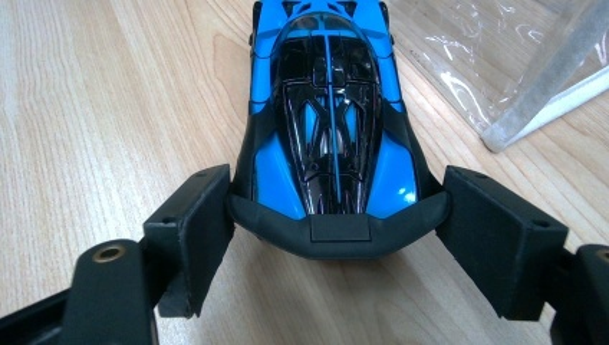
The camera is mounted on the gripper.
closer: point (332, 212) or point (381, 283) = point (332, 212)
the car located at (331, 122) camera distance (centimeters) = 9.2
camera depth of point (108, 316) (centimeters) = 4.7
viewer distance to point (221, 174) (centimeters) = 8.5
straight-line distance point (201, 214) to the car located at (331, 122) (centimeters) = 4.5
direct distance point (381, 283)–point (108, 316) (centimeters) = 9.1
